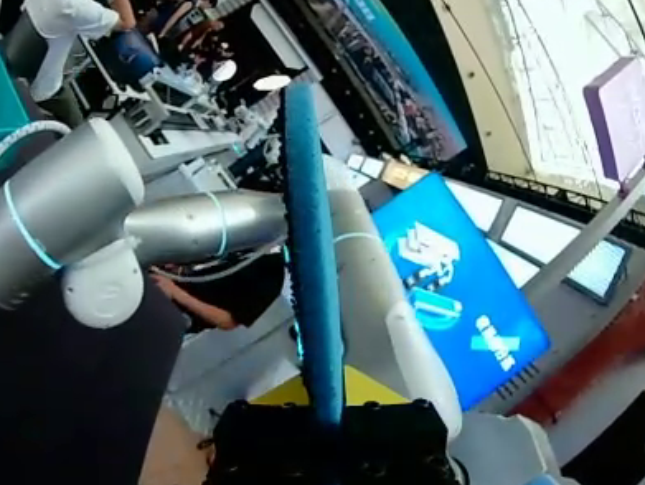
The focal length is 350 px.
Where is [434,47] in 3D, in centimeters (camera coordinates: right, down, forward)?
(190.2, -334.4, 507.9)

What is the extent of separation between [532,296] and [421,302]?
68.7 cm

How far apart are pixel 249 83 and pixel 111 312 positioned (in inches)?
262.44

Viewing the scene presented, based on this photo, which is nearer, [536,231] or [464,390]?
[464,390]

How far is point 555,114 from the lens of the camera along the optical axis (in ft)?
13.47

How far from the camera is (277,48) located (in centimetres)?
599.2

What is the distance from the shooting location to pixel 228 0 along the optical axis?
5400 mm

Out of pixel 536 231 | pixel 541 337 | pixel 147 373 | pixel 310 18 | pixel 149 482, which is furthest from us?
pixel 310 18

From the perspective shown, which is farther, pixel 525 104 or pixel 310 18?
pixel 310 18

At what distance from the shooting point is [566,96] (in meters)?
3.75

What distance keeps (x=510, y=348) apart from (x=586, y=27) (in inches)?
169.66

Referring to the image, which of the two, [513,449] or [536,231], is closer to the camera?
[513,449]

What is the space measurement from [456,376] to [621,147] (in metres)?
1.66

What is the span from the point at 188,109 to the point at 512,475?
4.32 m

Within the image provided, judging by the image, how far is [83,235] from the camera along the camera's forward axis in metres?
0.24

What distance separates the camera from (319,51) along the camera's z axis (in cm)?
597.7

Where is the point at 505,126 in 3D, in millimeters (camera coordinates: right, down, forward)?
(3164, -2007, 5211)

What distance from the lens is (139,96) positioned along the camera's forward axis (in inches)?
74.93

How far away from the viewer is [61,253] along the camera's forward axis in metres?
0.24

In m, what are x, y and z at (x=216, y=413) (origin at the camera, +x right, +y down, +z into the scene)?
(-0.684, 1.100, 1.987)

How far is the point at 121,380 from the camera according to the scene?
0.60m

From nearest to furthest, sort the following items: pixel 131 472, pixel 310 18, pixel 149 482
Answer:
1. pixel 131 472
2. pixel 149 482
3. pixel 310 18

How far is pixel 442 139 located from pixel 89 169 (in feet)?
21.84
